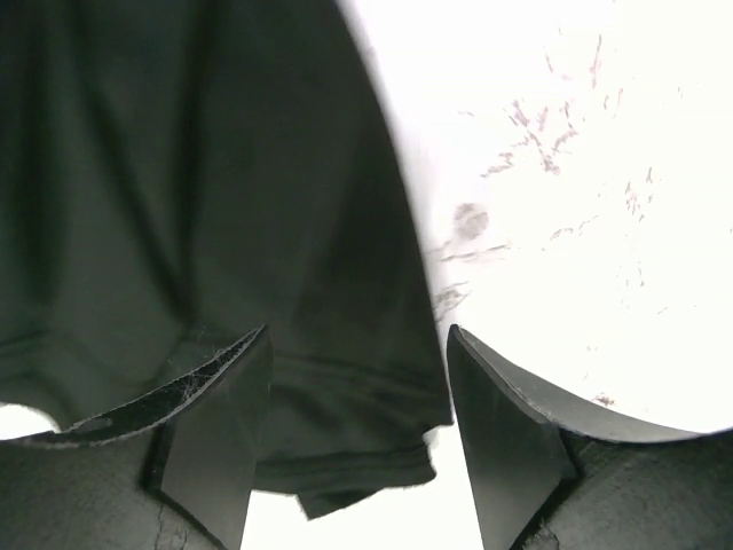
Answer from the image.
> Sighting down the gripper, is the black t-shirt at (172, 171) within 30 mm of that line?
No.
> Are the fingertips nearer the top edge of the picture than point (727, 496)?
Yes.
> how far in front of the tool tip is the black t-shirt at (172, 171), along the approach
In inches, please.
Looks like 2 in.
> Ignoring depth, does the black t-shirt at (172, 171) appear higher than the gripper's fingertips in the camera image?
Yes.
